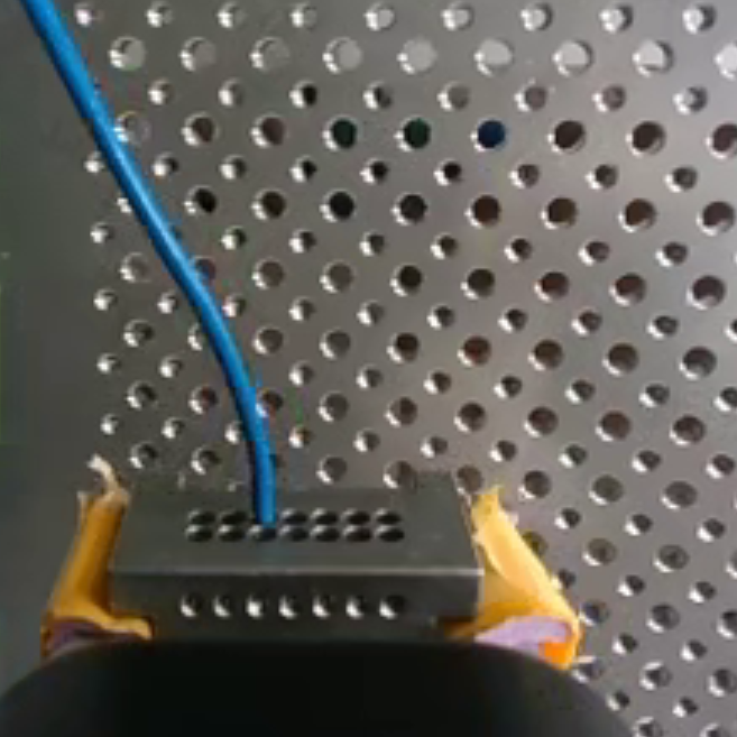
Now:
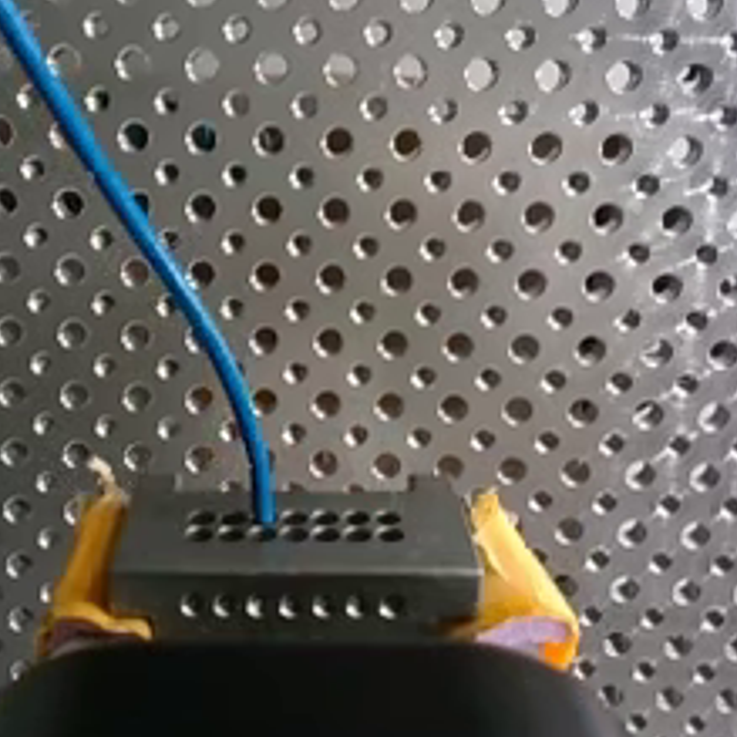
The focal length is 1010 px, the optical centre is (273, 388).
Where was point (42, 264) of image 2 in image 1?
[311, 268]
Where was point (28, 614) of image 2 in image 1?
hidden
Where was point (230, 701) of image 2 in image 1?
on the gripper
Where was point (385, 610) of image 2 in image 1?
moved
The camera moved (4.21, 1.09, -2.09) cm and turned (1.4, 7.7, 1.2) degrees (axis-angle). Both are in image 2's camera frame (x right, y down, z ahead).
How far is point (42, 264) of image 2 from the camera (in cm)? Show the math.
In image 1: (311, 268)
Lens distortion: small
Corrected for the turn = (311, 268) rotated by (-1.4, -7.7, -1.2) degrees = (173, 293)
Parallax in x = 173 − 42 = 131 px
Pixels from centre = 173 − 273 = -100 px
Depth = (focal length × move right − pixels from centre × move ahead) / parallax = (1010 × 4.21 − (-100) × (-2.09)) / 131 = (4252.1 − 209) / 131 = 4043.1 / 131 = 30.9 cm
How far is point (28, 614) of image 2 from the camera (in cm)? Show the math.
In image 1: hidden, so can't triangulate
Estimated depth ≈ 34.9 cm
